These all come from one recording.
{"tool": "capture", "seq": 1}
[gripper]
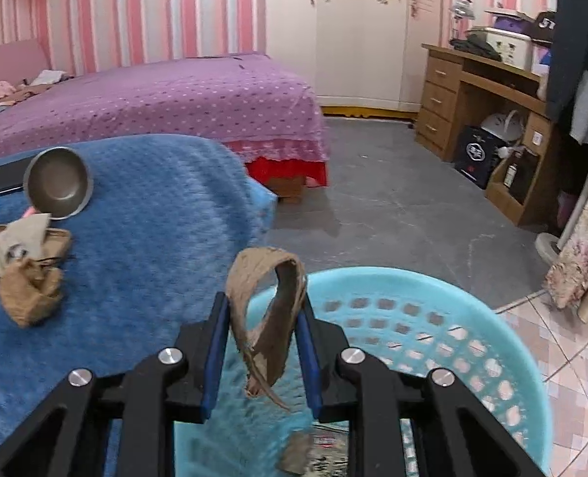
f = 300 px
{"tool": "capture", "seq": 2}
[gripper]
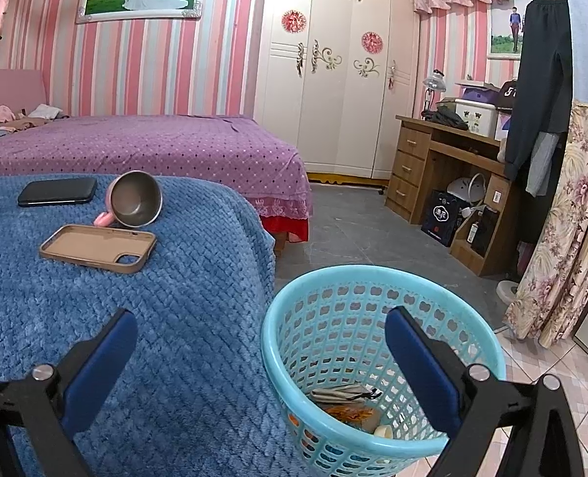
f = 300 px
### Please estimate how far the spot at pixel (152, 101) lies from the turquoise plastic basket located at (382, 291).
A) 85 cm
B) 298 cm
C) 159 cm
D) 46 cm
B

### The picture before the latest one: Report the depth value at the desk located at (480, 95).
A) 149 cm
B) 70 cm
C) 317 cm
A

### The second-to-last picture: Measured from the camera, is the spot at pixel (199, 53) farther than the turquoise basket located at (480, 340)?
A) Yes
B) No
A

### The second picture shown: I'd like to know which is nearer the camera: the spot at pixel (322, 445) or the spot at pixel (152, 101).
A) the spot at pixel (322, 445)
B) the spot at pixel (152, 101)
A

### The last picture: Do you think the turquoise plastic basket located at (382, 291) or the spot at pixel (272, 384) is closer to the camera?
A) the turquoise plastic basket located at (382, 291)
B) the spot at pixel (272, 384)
B

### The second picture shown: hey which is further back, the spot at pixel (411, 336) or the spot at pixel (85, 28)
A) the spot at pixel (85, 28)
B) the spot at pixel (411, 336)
A

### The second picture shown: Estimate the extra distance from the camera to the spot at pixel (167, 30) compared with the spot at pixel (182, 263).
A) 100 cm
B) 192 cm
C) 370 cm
B

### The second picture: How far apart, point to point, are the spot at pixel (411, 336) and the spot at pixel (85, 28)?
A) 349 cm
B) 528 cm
A

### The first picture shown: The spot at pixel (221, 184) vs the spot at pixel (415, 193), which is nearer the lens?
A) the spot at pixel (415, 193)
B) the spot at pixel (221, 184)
B

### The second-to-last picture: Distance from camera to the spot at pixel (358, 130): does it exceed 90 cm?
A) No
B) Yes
B

